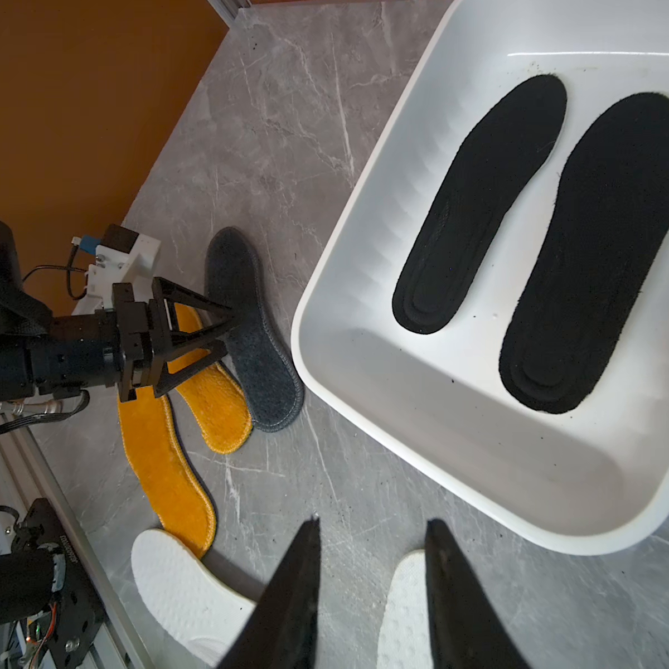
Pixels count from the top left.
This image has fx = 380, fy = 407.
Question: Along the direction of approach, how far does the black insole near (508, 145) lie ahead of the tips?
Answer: 29.1 cm

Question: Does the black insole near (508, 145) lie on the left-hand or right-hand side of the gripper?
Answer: right

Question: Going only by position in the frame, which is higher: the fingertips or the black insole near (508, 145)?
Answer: the black insole near (508, 145)

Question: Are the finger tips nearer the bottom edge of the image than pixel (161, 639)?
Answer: no

